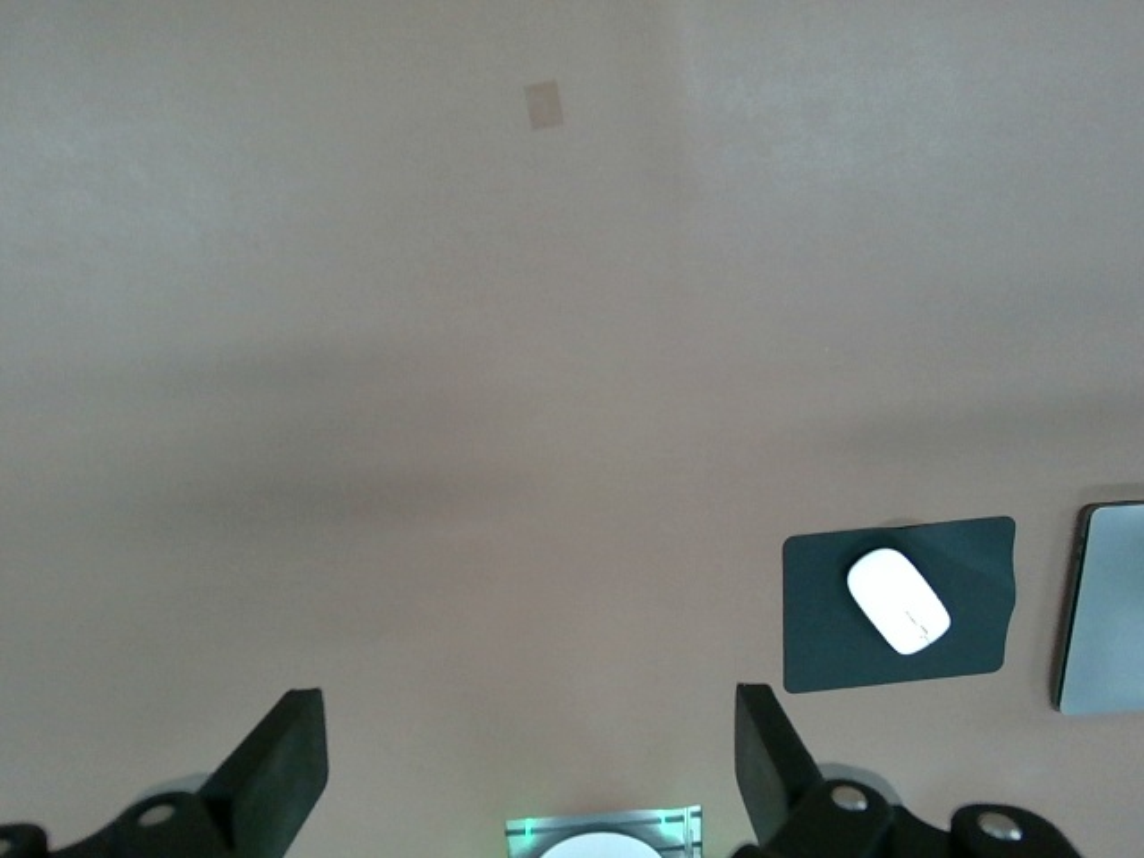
1. With the gripper opened to 30 mm, will the white mouse at (887, 585) fit between the fingers?
No
2. How far back from the lens is the white mouse at (887, 585)?
589 mm
